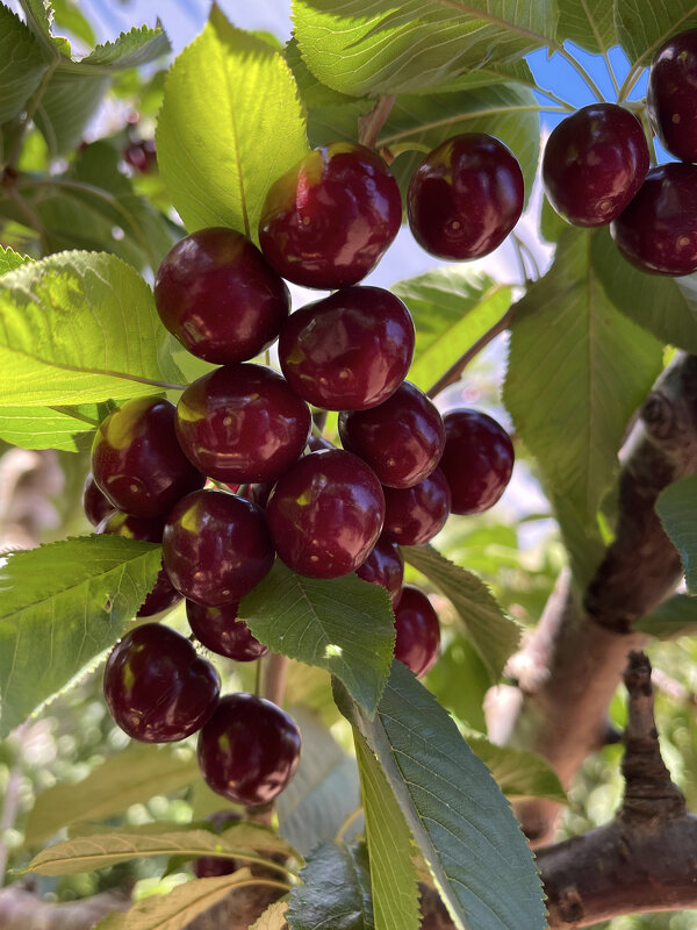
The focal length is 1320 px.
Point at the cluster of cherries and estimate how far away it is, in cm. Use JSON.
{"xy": [270, 451], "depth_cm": 23.5}
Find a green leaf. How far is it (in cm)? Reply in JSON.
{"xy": [577, 390], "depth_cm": 33.4}
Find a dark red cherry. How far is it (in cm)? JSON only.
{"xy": [330, 216], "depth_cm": 22.5}
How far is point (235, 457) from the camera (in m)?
0.233
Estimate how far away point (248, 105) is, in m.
0.226
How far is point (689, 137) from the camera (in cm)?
25.8
